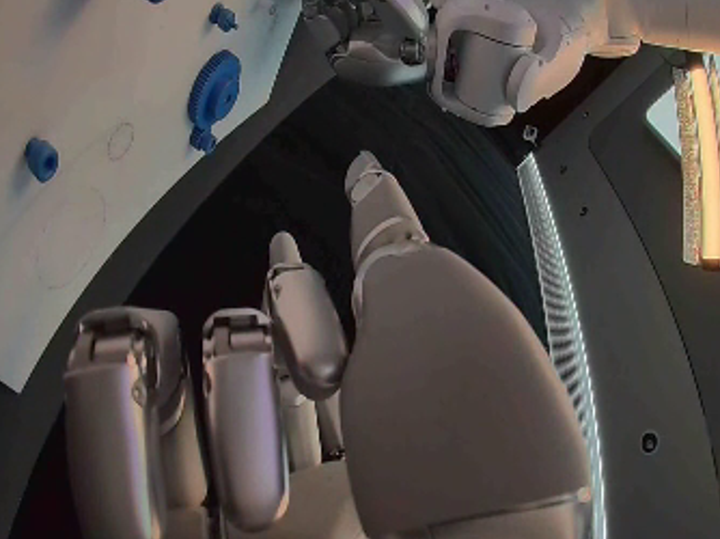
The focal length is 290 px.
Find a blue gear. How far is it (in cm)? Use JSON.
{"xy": [214, 93], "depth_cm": 20.8}
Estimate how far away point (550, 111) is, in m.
2.318
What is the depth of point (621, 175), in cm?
153.8
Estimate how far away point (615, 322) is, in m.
1.300
